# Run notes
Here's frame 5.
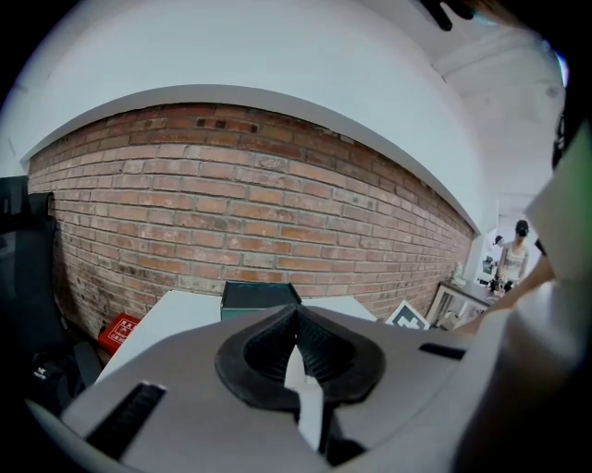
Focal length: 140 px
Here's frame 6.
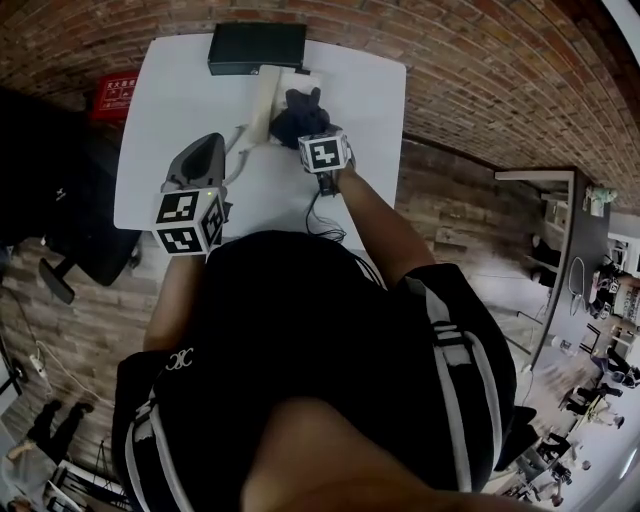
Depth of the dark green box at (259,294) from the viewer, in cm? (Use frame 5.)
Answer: 44.4 centimeters
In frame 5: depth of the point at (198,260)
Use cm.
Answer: 44.1 centimeters
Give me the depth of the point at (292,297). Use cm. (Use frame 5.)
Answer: 46.1 centimeters
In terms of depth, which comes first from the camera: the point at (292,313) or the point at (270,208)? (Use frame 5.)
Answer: the point at (292,313)
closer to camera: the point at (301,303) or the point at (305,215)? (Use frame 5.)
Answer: the point at (301,303)
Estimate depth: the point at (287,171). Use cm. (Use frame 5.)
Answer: 46.9 centimeters
